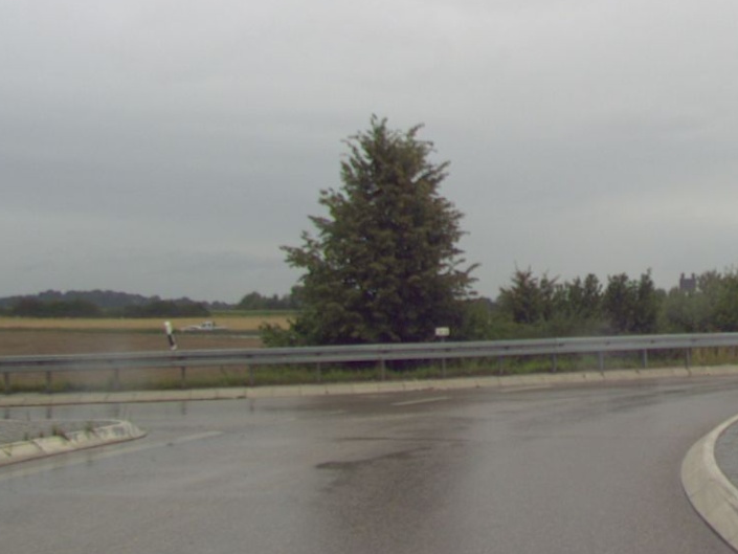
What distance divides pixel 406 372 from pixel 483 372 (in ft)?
13.4

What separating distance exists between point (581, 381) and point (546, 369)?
140 centimetres

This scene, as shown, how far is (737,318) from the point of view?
102 feet

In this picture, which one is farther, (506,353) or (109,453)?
(506,353)

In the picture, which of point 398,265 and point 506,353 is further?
point 398,265

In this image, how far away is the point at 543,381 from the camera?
22.0 meters

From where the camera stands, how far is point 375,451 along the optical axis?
11.9 m

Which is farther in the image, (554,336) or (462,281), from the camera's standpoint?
(554,336)

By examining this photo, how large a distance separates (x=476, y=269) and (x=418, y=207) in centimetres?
235

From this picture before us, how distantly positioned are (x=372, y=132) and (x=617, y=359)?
28.7 ft

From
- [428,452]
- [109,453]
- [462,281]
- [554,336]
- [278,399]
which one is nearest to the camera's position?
[428,452]

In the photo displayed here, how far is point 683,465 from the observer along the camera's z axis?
946 cm

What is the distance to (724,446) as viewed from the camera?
384 inches

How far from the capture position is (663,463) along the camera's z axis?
32.7 ft

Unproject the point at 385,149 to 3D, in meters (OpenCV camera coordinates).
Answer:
(0.49, -3.12, 26.86)

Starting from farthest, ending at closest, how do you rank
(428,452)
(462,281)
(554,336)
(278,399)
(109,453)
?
(554,336), (462,281), (278,399), (109,453), (428,452)

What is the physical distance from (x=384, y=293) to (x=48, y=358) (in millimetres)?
7424

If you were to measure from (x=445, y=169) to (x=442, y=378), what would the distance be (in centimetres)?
696

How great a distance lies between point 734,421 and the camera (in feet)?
38.6

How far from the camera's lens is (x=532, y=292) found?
31118 mm

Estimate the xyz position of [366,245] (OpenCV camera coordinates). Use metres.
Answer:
(0.01, -0.73, 26.08)

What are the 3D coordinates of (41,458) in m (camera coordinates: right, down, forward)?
(-3.45, 1.92, 12.32)

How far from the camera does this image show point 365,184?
26.9 metres
